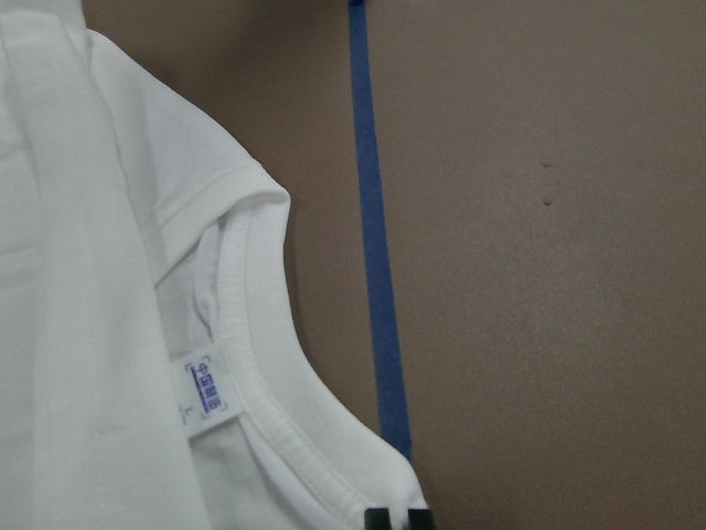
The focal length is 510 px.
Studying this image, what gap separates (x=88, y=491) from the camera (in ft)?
0.525

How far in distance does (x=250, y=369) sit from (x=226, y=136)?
0.409 feet

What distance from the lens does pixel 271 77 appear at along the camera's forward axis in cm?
27.9

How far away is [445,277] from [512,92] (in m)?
0.111

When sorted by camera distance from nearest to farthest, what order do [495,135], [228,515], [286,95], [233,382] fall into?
1. [228,515]
2. [233,382]
3. [495,135]
4. [286,95]

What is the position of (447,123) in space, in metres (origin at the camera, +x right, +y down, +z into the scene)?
(0.045, -0.068, 0.247)

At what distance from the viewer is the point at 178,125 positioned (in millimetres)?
267

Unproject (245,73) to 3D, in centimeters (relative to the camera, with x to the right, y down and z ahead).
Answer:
(-6.0, -10.5, 28.3)

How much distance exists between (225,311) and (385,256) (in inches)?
2.71

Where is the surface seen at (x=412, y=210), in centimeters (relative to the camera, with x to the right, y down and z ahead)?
(2.5, -2.3, 22.2)

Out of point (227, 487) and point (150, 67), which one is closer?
point (227, 487)

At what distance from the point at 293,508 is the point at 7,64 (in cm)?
27.1

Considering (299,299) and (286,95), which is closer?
(299,299)

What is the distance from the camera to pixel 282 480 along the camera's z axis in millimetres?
168

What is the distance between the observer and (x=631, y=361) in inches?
6.99

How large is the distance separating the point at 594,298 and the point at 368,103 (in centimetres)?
14.3

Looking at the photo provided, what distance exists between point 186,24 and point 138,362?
0.742ft

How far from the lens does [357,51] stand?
0.282 m

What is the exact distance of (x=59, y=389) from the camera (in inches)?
7.05

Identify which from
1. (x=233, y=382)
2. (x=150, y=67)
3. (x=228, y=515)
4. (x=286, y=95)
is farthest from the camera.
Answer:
(x=150, y=67)

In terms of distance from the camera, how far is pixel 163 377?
182mm

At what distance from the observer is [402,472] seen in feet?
0.542
